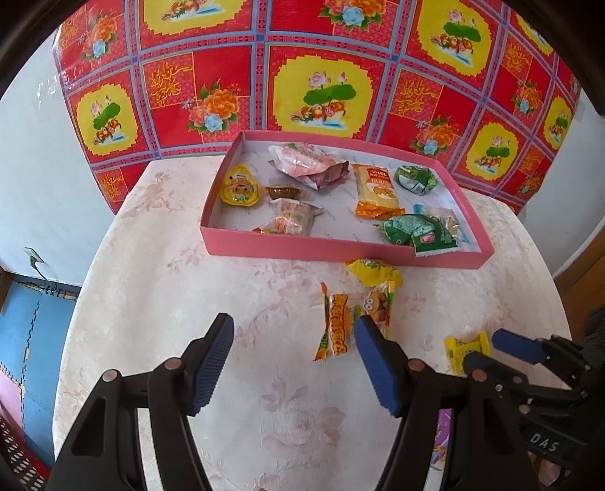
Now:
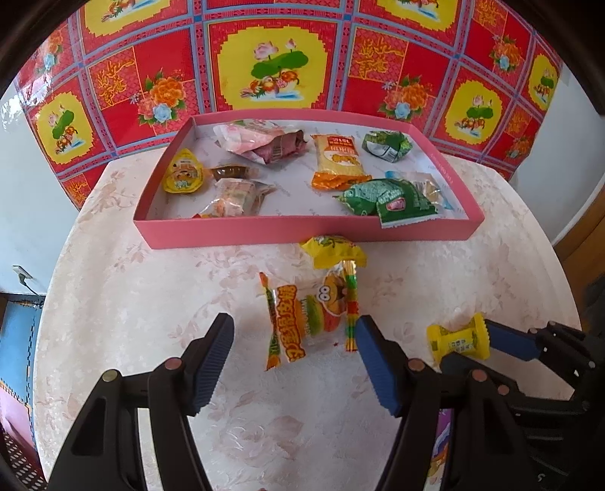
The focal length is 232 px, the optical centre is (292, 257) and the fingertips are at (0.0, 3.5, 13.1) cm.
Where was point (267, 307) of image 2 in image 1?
[323, 310]
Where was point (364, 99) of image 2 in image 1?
[399, 134]
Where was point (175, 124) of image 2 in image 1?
[224, 135]
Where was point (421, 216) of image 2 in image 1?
[445, 249]
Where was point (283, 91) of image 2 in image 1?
[330, 120]
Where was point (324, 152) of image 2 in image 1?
[366, 184]
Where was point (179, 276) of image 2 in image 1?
[238, 282]
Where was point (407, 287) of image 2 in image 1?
[428, 306]
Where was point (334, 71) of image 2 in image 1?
[377, 107]
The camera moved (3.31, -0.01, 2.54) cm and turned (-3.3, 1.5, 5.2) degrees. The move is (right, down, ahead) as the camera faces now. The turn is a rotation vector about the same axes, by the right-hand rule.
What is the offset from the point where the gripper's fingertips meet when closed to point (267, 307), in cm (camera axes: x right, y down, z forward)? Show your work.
Match in image 1: (323, 310)
Lens distortion: small
Without the rotation = (323, 310) rotated by (3.3, -1.5, -5.2) degrees = (321, 293)
Disparity in x = 321 - 267 = 54 px
Pixels from centre = 321 - 292 = 29 px
Depth = (focal length · move right - pixels from centre · move ahead) / disparity = (232 · 3.31 - 29 · 2.54) / 54 = (767.92 - 73.66) / 54 = 694.26 / 54 = 12.9 cm
Right of the camera = (x - centre x) · depth / focal length = (267 - 292) · 12.9 / 232 = -1.4 cm
Down from the camera = (y - centre y) · depth / focal length = (307 - 257) · 12.9 / 232 = 2.8 cm
From the fingertips = (right, down, depth) - fingertips = (-1.4, 2.8, 12.9) - (0.0, 3.5, 13.1) = (-1.4, -0.7, -0.2) cm
Between the fingers? yes
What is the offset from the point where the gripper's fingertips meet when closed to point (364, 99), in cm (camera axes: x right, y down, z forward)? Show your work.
Match in image 1: (399, 134)
Lens distortion: too large to triangulate
Depth by eye ≈ 21.6 cm
Right of the camera ≈ 8.4 cm
Down from the camera ≈ -18.7 cm
From the fingertips = (right, down, depth) - fingertips = (8.4, -18.7, 21.6) - (0.0, 3.5, 13.1) = (8.4, -22.2, 8.5) cm
Between the fingers? no
